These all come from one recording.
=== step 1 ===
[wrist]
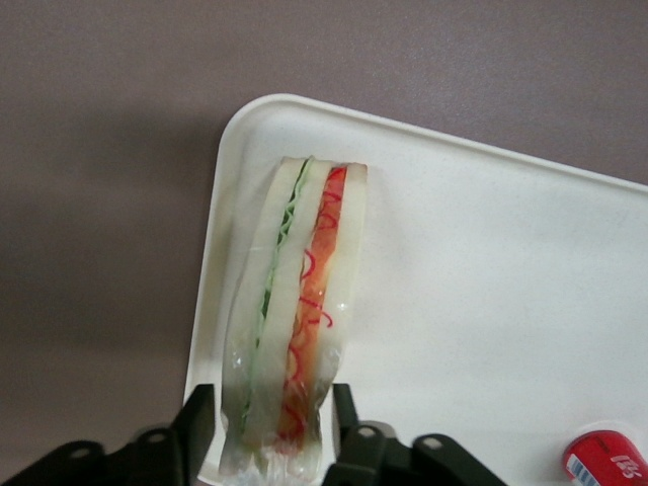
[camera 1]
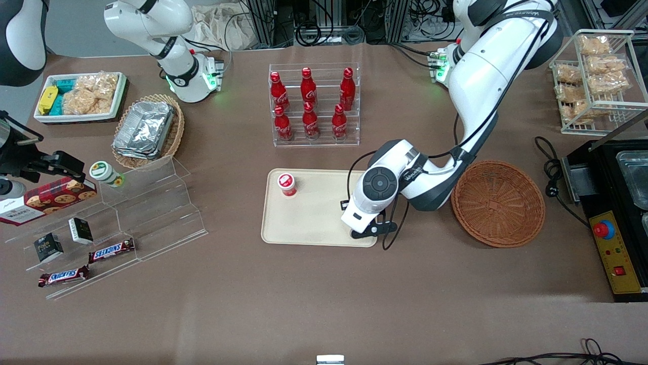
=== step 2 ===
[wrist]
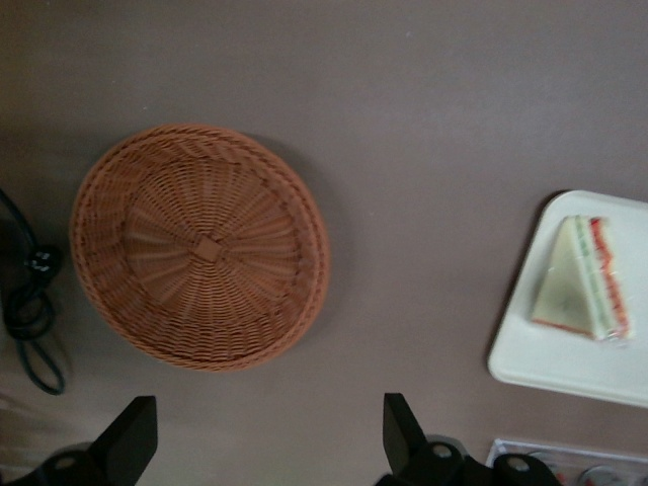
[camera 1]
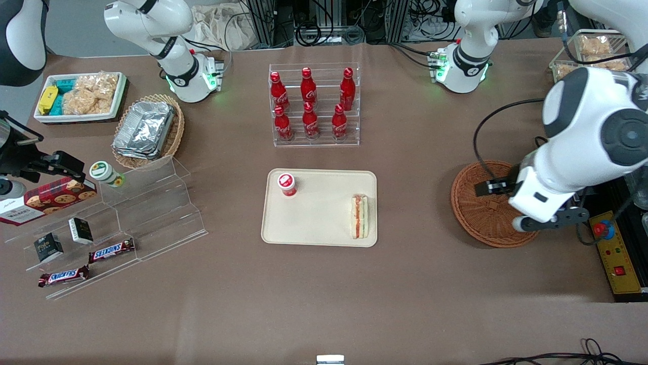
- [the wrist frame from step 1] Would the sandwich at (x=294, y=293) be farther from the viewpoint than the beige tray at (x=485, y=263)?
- nope
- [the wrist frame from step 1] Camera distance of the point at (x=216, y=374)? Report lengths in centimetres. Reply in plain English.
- From the lens, the point at (x=216, y=374) is about 25.7 cm away.
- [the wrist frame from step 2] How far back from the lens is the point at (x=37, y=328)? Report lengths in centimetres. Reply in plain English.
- The camera is separated from the point at (x=37, y=328) by 51.8 cm.
